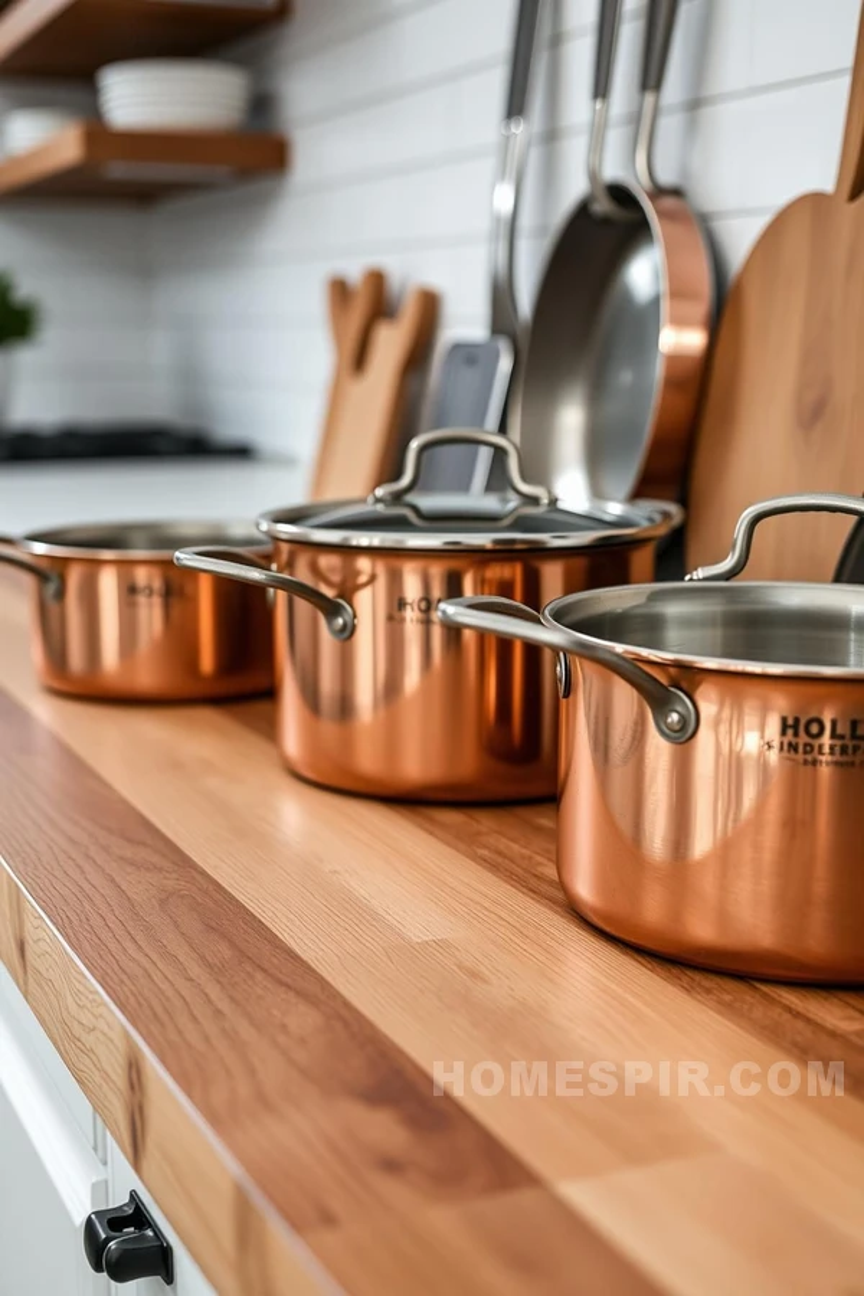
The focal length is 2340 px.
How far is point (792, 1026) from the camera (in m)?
0.934
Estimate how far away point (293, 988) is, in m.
0.968
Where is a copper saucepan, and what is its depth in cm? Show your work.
Location: (396, 642)
Endpoints: (280, 733), (668, 504)
Apparent span = √((668 - 280)² + (733 - 504)²) = 451 px
Physical span ≈ 22.6 cm
Depth = focal length · physical span / apparent span = 2340 · 22.6 / 451 = 117.3 cm
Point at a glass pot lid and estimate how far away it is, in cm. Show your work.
Location: (468, 513)
Endpoints: (261, 516), (681, 513)
Apparent span = √((681 - 261)² + (516 - 513)²) = 420 px
Physical span ≈ 22.1 cm
Depth = focal length · physical span / apparent span = 2340 · 22.1 / 420 = 123.1 cm
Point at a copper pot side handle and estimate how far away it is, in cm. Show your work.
Location: (576, 644)
Endpoints: (444, 601), (697, 719)
Apparent span = √((697 - 444)² + (719 - 601)²) = 279 px
Physical span ≈ 11.3 cm
Depth = focal length · physical span / apparent span = 2340 · 11.3 / 279 = 94.8 cm
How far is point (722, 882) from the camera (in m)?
0.952
